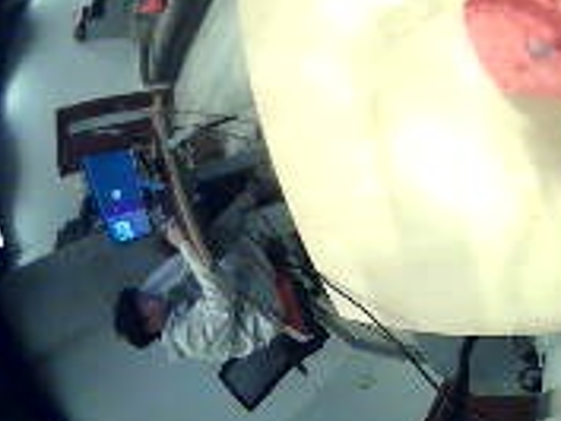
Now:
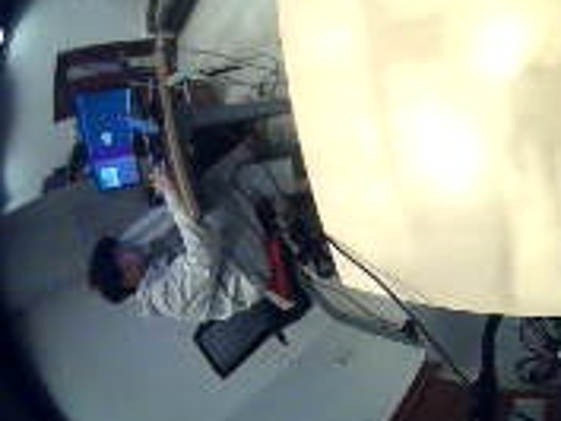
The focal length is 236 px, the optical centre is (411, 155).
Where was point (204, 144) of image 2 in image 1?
[210, 193]
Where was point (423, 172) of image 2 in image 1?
[381, 225]
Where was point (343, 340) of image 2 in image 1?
[365, 366]
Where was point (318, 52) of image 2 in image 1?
[288, 130]
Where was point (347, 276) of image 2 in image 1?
[339, 306]
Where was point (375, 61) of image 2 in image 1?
[331, 139]
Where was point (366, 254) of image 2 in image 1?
[353, 291]
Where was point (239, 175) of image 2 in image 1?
[246, 221]
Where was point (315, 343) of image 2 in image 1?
[337, 371]
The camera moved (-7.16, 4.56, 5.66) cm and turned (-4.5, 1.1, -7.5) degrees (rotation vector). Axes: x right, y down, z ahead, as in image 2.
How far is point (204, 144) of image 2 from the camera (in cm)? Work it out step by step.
In image 1: (210, 193)
Lens distortion: too large to triangulate
Depth ≈ 130.2 cm
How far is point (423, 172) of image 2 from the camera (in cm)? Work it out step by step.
In image 1: (381, 225)
Lens distortion: small
With the camera's turn undone = (381, 225) rotated by (4.5, -1.1, 7.5) degrees = (369, 201)
Disparity in x = 369 − 423 = -54 px
Pixels from centre = 369 − 411 = -42 px
Depth = (focal length × move right − pixels from centre × move ahead) ÷ disparity = (236 × (-7.16) − (-42) × 5.66) ÷ (-54) = (-1689.76 − (-237.72)) ÷ (-54) = -1452.04 ÷ (-54) = 26.9 cm
